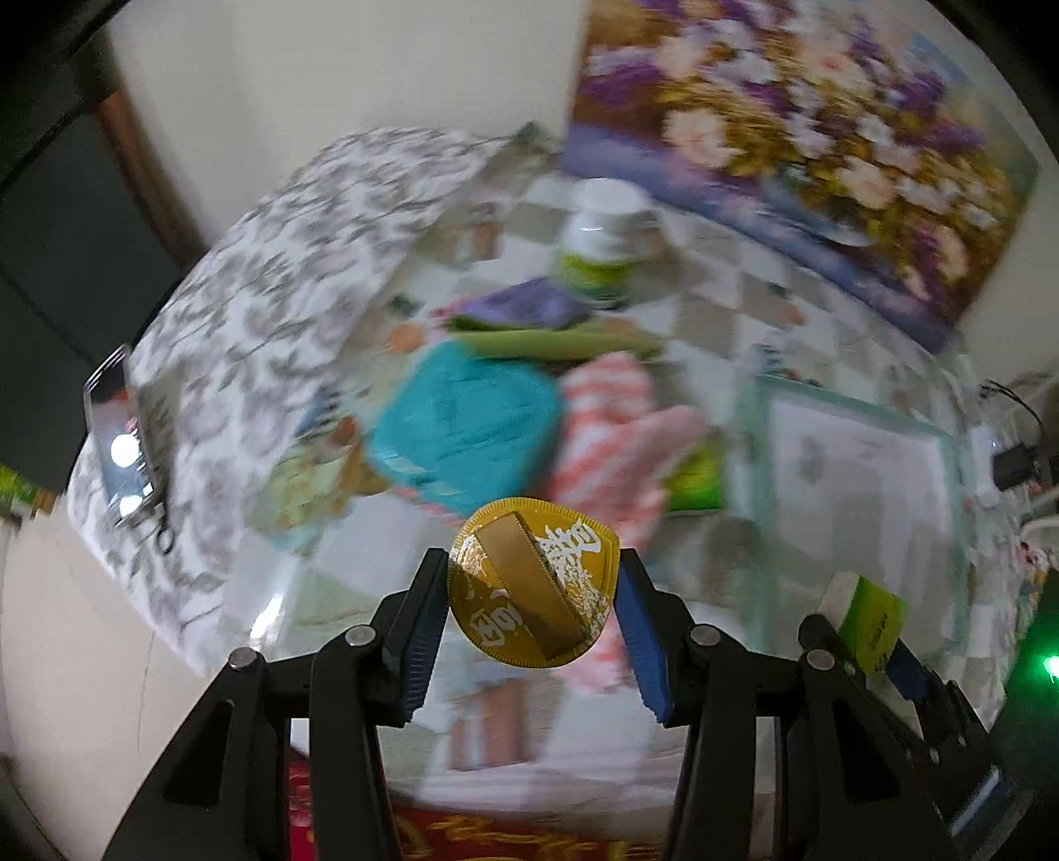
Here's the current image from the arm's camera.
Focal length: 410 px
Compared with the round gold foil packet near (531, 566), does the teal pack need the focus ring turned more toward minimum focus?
no

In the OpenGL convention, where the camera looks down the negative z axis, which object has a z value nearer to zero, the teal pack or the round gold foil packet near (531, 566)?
the round gold foil packet

